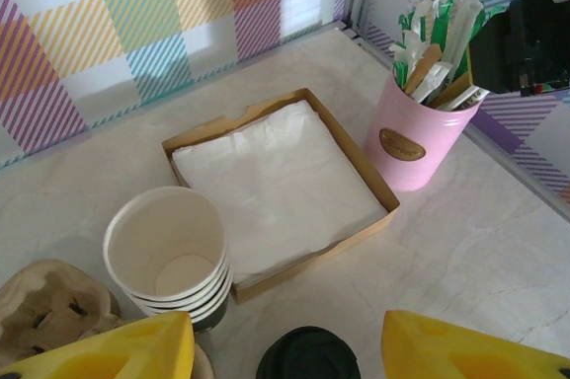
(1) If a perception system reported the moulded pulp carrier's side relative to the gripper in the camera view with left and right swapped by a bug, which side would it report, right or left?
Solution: Right.
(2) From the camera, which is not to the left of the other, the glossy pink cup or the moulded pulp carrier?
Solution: The glossy pink cup.
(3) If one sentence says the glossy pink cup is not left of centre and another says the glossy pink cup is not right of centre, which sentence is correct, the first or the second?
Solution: The first.
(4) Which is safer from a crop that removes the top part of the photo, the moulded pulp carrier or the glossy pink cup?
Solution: The moulded pulp carrier.
